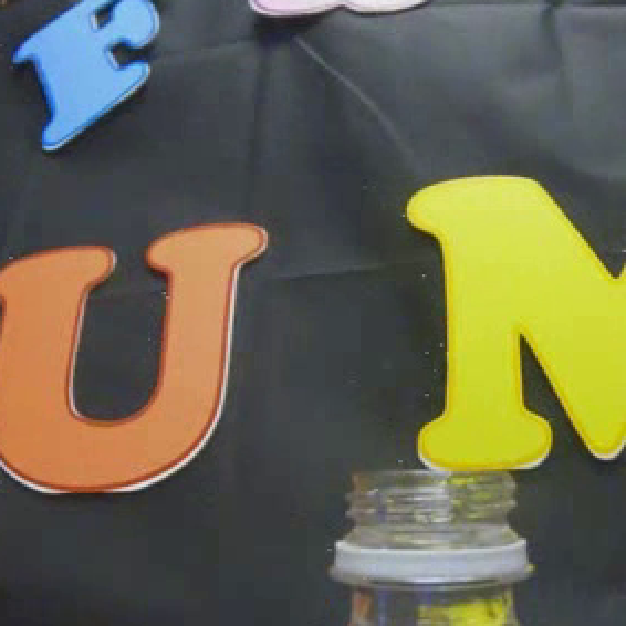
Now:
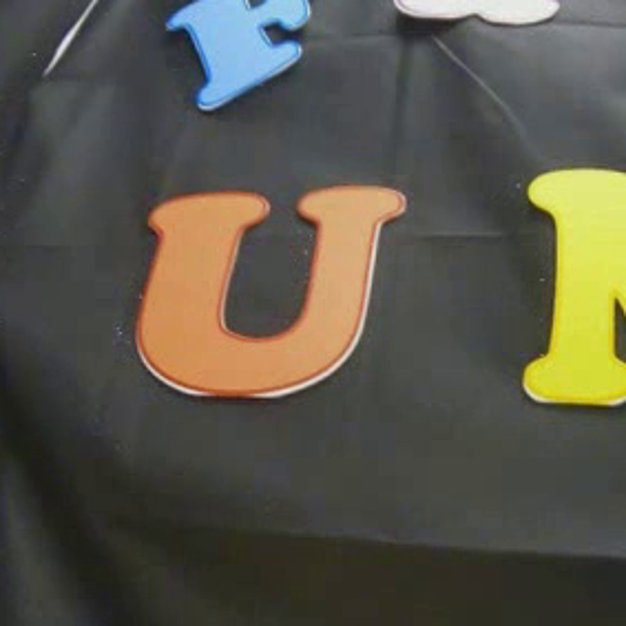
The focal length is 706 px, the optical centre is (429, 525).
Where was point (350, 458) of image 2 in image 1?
[226, 557]
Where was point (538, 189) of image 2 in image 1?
[420, 207]
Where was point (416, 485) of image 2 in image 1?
[304, 584]
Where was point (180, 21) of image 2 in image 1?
[26, 51]
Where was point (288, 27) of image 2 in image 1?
[136, 45]
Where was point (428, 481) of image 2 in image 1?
[316, 578]
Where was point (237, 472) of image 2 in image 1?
[107, 579]
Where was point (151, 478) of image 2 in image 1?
[21, 590]
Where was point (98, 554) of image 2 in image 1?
out of view
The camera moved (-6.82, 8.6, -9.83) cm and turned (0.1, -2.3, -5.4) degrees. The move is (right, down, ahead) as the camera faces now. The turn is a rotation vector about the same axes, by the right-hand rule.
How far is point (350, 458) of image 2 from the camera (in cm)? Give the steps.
Match in image 1: (226, 557)
Lens distortion: too large to triangulate
Depth by eye ≈ 65.4 cm
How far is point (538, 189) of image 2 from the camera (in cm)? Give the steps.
Match in image 1: (420, 207)
Lens distortion: too large to triangulate
Depth by eye ≈ 64.5 cm
